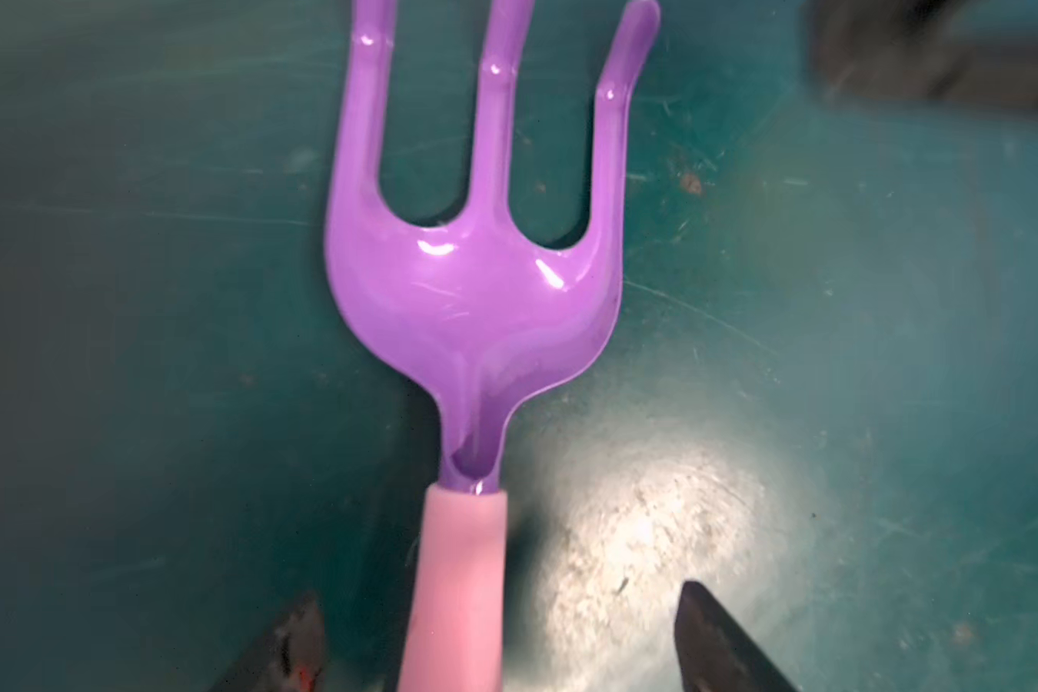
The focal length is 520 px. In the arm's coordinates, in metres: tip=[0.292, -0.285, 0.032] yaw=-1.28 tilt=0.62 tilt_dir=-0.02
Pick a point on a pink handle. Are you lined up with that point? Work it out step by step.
Pink handle: pixel (457, 597)
Going straight down, the gripper lands at: (490, 557)
Error right in the image ≈ -0.006 m
Error up in the image ≈ -0.007 m
Image right, in the arm's axes = (cos(yaw), sin(yaw)) = (cos(-1.28), sin(-1.28)) = (0.287, -0.958)
Image up, in the arm's axes = (-sin(yaw), cos(yaw)) = (0.958, 0.287)
Move = error right × image right + error up × image up = -0.006 × (0.287, -0.958) + (-0.007) × (0.958, 0.287) = (-0.008, 0.004) m
Goal = tip + move = (0.292, -0.285) + (-0.008, 0.004) = (0.284, -0.281) m
Length of the move = √((-0.008)² + 0.004²) = 0.009 m
Lined up (within 0.02 m)? 0.009 < 0.02, so yes
